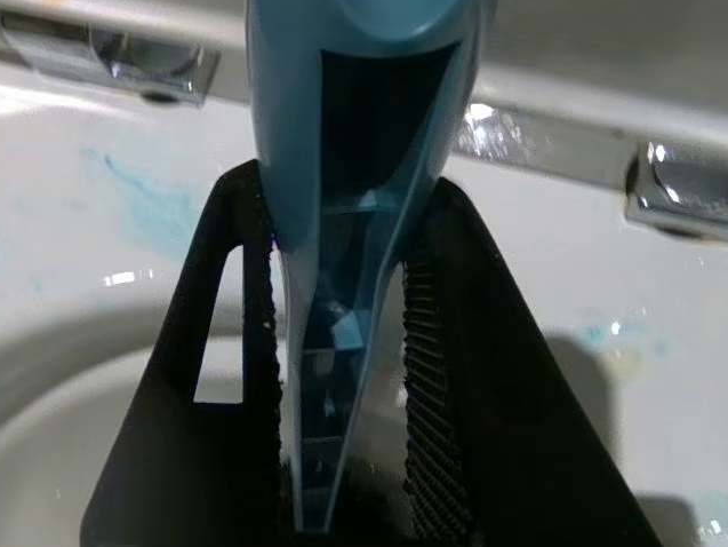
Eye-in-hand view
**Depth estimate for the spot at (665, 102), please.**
I'd estimate 14.9 centimeters.

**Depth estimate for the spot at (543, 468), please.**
I'd estimate 7.9 centimeters.

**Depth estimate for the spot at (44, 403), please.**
I'd estimate 25.2 centimeters.

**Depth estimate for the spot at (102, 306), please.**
I'd estimate 20.1 centimeters.

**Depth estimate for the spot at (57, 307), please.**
I'd estimate 19.9 centimeters.

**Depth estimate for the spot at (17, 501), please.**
I'd estimate 27.8 centimeters.

